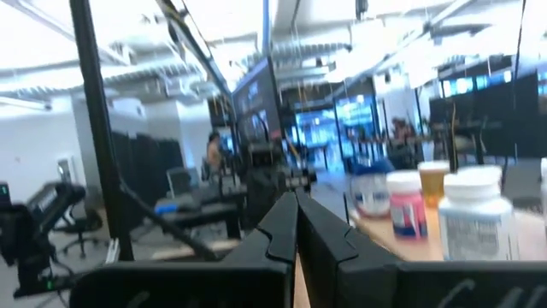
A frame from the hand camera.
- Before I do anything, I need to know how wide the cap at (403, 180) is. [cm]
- Something like 4.3 cm.
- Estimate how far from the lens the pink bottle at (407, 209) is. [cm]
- That's 35.6 cm.
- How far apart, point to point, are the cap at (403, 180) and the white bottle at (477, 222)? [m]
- Just about 0.110 m.
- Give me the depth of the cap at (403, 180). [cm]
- It's roughly 35.3 cm from the lens.
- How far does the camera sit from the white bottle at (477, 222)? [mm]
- About 248 mm from the camera.
